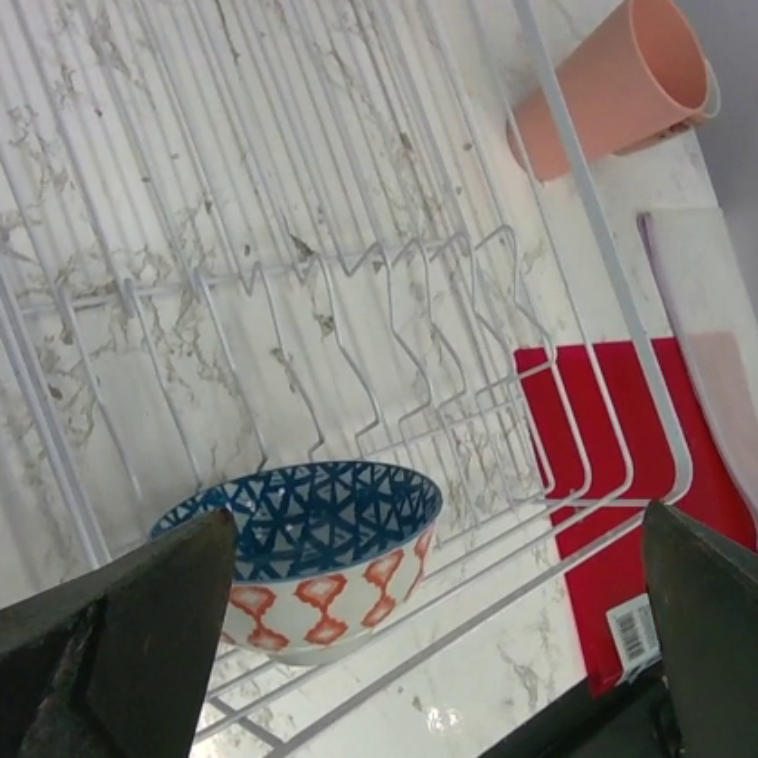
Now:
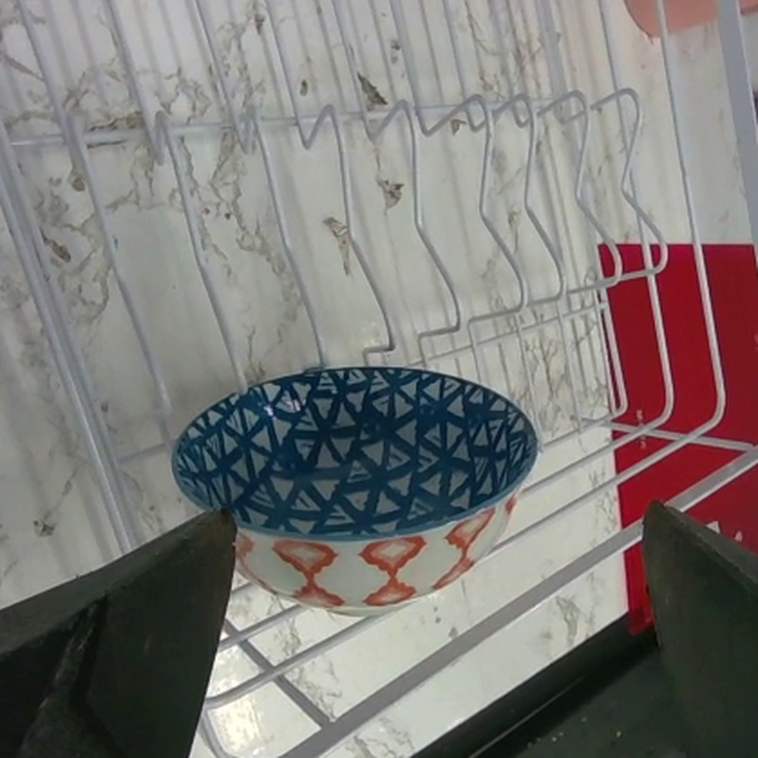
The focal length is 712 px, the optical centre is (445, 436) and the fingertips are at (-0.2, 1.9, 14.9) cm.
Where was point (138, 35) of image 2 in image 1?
[112, 225]
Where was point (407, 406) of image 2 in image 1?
[346, 491]
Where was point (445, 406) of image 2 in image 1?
[376, 487]
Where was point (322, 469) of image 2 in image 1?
[279, 552]
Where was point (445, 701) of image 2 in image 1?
out of view
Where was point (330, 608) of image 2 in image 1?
[281, 657]
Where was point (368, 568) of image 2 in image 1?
[303, 607]
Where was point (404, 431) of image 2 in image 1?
[345, 513]
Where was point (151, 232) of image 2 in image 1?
[126, 371]
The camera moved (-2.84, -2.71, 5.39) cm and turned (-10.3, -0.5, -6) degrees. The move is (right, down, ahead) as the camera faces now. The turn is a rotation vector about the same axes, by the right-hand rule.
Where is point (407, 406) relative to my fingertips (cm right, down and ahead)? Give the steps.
In image 1: (346, 491)
Lens distortion: small
Without the rotation = (346, 491) rotated by (10.3, 0.5, 6) degrees = (353, 352)
Disparity in x = 353 - 407 = -54 px
Pixels from centre = 353 - 445 = -92 px
Depth = (focal length * move right - pixels from centre * move ahead) / disparity = (712 * (-2.84) - (-92) * 5.39) / (-54) = (-2022.08 - (-495.88)) / (-54) = -1526.2 / (-54) = 28.3 cm
Right of the camera = (x - centre x) * depth / focal length = (407 - 445) * 28.3 / 712 = -1.5 cm
Down from the camera = (y - centre y) * depth / focal length = (406 - 436) * 28.3 / 712 = -1.2 cm
Offset = (right, down, depth) - fingertips = (-1.5, -1.2, 28.3) - (-0.2, 1.9, 14.9) = (-1.3, -3.1, 13.4) cm
Would the fingertips close on that exact spot? no
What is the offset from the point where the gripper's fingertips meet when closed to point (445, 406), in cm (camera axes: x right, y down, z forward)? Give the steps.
In image 1: (376, 487)
Lens distortion: small
Without the rotation = (376, 487) rotated by (10.3, 0.5, 6) degrees = (384, 352)
Disparity in x = 384 - 445 = -61 px
Pixels from centre = 384 - 445 = -61 px
Depth = (focal length * move right - pixels from centre * move ahead) / disparity = (712 * (-2.84) - (-61) * 5.39) / (-61) = (-2022.08 - (-328.79)) / (-61) = -1693.29 / (-61) = 27.8 cm
Right of the camera = (x - centre x) * depth / focal length = (445 - 445) * 27.8 / 712 = 0.0 cm
Down from the camera = (y - centre y) * depth / focal length = (406 - 436) * 27.8 / 712 = -1.2 cm
Offset = (right, down, depth) - fingertips = (0.0, -1.2, 27.8) - (-0.2, 1.9, 14.9) = (0.2, -3.1, 12.9) cm
Would the fingertips close on that exact spot? no
